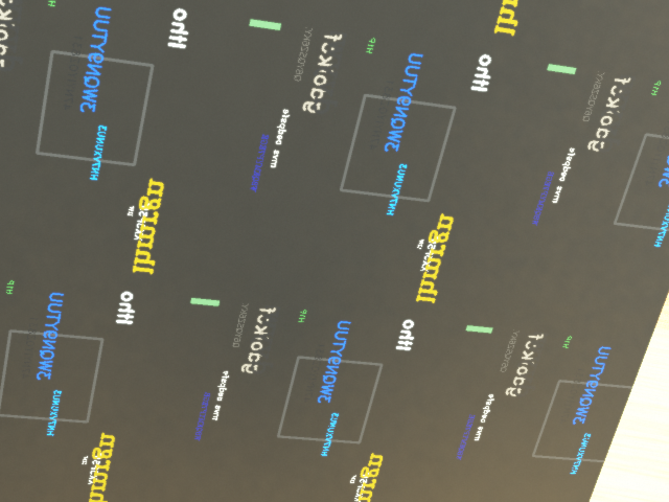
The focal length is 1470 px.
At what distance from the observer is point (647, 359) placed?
0.66 metres

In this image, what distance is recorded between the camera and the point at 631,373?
0.36m

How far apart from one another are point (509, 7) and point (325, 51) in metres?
0.04

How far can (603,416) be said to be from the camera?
1.214ft

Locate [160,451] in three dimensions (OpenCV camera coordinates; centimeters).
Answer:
(-4.1, 4.8, 34.8)

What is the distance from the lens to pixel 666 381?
0.65 m

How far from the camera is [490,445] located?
367 millimetres

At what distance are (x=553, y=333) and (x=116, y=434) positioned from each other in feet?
0.35

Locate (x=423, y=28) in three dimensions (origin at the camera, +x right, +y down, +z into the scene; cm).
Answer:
(1.9, -4.7, 30.9)

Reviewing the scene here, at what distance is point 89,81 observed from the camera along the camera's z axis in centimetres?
30.0

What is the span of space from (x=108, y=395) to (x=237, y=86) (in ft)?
0.27

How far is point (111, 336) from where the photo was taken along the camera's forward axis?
330mm

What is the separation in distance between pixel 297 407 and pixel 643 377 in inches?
12.94

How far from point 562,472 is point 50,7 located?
0.582ft

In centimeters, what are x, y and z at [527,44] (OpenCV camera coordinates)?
(4.1, -4.4, 31.6)

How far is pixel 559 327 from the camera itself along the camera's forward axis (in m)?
0.35

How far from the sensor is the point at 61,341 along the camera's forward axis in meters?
0.33
